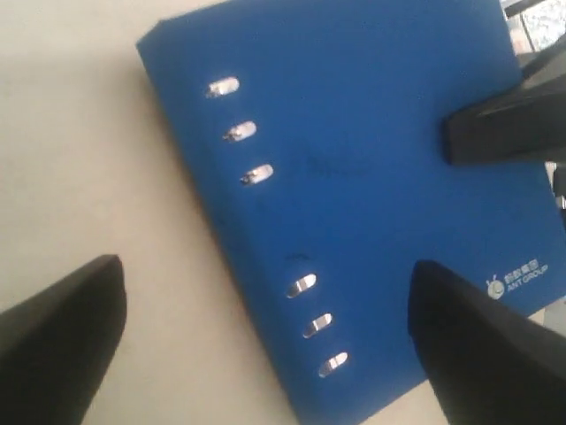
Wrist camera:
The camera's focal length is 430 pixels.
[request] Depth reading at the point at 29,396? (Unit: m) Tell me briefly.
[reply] 0.075 metres or so.
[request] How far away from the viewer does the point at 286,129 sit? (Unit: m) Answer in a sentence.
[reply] I'd say 0.153 metres.
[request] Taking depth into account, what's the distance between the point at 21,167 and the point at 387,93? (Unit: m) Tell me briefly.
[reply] About 0.133 metres.
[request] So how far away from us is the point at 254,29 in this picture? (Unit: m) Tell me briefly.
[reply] Approximately 0.148 metres.
